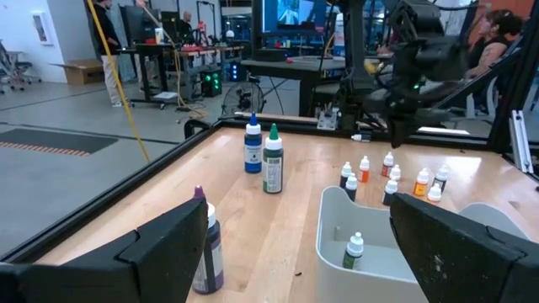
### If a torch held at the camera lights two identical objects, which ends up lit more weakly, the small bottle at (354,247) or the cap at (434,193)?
the cap

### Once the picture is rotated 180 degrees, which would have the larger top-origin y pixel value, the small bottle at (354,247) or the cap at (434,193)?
the cap

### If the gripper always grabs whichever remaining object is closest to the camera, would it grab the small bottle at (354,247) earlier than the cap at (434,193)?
yes

